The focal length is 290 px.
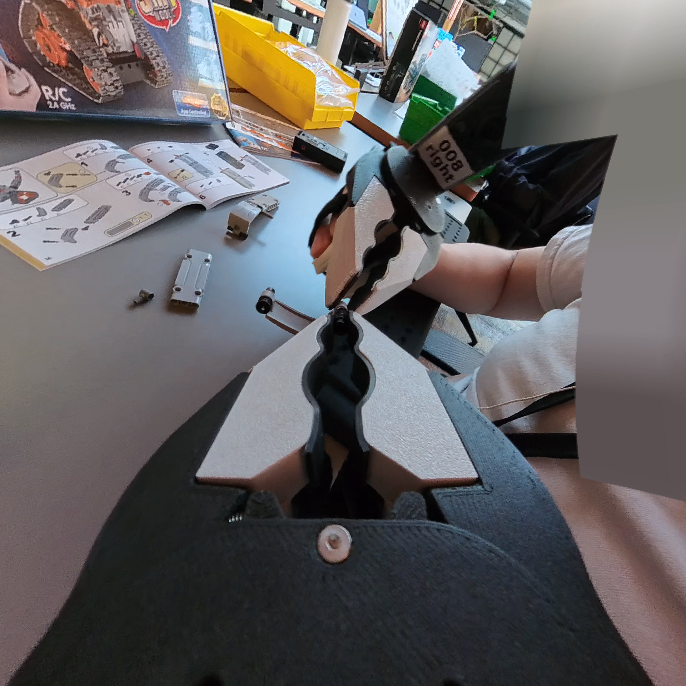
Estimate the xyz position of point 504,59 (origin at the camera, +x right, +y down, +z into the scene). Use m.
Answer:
(2.708, -4.753, 4.831)

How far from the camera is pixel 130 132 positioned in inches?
15.13

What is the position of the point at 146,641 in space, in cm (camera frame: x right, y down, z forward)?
(-2.8, 4.2, 4.0)

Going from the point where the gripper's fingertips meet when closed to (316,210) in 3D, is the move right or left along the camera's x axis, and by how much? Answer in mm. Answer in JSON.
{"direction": "left", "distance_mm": 42}

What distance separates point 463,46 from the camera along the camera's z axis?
4379mm

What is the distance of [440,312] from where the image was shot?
1.757 meters

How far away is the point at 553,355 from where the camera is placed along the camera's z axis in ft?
0.757

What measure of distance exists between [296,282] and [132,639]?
12.59 inches

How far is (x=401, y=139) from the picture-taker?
896mm

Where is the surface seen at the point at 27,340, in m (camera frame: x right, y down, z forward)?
(-0.214, -0.002, 0.195)

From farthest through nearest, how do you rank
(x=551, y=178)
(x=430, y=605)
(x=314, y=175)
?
(x=551, y=178) → (x=314, y=175) → (x=430, y=605)

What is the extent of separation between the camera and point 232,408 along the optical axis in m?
0.082

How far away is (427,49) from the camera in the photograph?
1235 mm

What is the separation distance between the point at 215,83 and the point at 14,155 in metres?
0.281

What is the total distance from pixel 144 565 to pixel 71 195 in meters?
0.366

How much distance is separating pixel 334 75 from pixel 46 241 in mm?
774

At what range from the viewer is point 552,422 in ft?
0.665

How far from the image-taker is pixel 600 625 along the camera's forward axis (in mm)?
44

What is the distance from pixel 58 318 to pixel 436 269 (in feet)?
1.191

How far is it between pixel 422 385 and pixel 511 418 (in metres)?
0.166

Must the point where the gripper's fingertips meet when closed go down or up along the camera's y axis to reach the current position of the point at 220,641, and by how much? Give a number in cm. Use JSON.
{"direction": "down", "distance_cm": 5.6}

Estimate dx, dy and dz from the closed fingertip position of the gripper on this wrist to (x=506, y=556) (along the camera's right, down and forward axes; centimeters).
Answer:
(2.8, 5.0, -10.4)

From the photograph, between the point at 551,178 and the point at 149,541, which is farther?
the point at 551,178

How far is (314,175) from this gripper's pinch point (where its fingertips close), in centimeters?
48.8

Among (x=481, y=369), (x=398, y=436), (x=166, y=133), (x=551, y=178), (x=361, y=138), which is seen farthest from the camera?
(x=551, y=178)

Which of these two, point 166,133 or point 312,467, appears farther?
point 166,133

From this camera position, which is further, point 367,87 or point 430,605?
point 367,87
